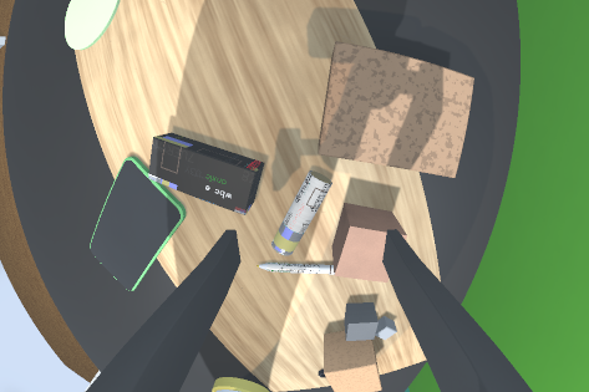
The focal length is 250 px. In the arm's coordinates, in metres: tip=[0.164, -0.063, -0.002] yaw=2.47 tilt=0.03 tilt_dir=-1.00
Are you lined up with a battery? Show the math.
Battery: at (301, 213)
Spot straight below the gripper: (313, 205)
Gap right in the picture ~ -0.008 m
Gap up in the picture ~ -0.006 m
Picture right, in the arm's axes = (cos(yaw), sin(yaw)) = (cos(2.47), sin(2.47)) = (-0.783, 0.622)
Picture up, in the arm's axes = (-sin(yaw), cos(yaw)) = (-0.622, -0.783)
Move = gap right * picture right + gap up * picture up = -0.008 * (-0.783, 0.622) + (-0.006) * (-0.622, -0.783) = (0.010, 0.000) m
Goal = tip + move = (0.164, -0.063) + (0.010, 0.000) = (0.174, -0.063) m
Length of the move = sqrt(0.010**2 + 0.000**2) = 0.010 m
Lined up (within 0.02 m)? 0.010 < 0.02, so yes
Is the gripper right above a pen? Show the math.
Pen: at (298, 268)
Spot straight below the gripper: (313, 205)
Gap right in the picture ~ -0.012 m
Gap up in the picture ~ -0.062 m
Picture right, in the arm's axes = (cos(yaw), sin(yaw)) = (cos(2.47), sin(2.47)) = (-0.783, 0.622)
Picture up, in the arm's axes = (-sin(yaw), cos(yaw)) = (-0.622, -0.783)
Move = gap right * picture right + gap up * picture up = -0.012 * (-0.783, 0.622) + (-0.062) * (-0.622, -0.783) = (0.048, 0.041) m
Goal = tip + move = (0.164, -0.063) + (0.048, 0.041) = (0.212, -0.022) m
Length of the move = sqrt(0.048**2 + 0.041**2) = 0.063 m
Lined up (within 0.02 m)? 0.063 >= 0.02, so no
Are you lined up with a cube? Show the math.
Cube: at (362, 243)
Spot straight below the gripper: (313, 205)
Gap right in the picture ~ 0.032 m
Gap up in the picture ~ -0.018 m
Picture right, in the arm's axes = (cos(yaw), sin(yaw)) = (cos(2.47), sin(2.47)) = (-0.783, 0.622)
Picture up, in the arm's axes = (-sin(yaw), cos(yaw)) = (-0.622, -0.783)
Move = gap right * picture right + gap up * picture up = 0.032 * (-0.783, 0.622) + (-0.018) * (-0.622, -0.783) = (-0.014, 0.034) m
Goal = tip + move = (0.164, -0.063) + (-0.014, 0.034) = (0.150, -0.029) m
Length of the move = sqrt((-0.014)**2 + 0.034**2) = 0.037 m
Lined up (within 0.02 m)? 0.037 >= 0.02, so no
